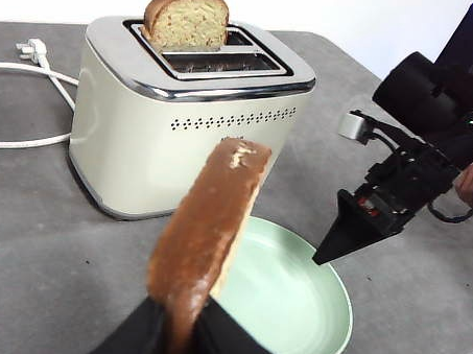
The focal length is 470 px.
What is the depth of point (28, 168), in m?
0.57
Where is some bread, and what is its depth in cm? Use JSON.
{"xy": [186, 18], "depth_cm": 49.6}
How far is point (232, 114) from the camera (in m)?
0.47
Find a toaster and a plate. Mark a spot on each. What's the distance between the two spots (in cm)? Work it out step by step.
Toaster: at (156, 110), depth ≈ 42.7 cm
Plate: at (290, 301), depth ≈ 51.6 cm
Gap across the image ≈ 23.7 cm
Depth gap = 51.6 - 42.7 = 8.9 cm
Straight-line distance = √(gap across the image² + depth gap²) = √(23.7² + 8.9²) = 25.3 cm
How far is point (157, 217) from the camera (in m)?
0.56
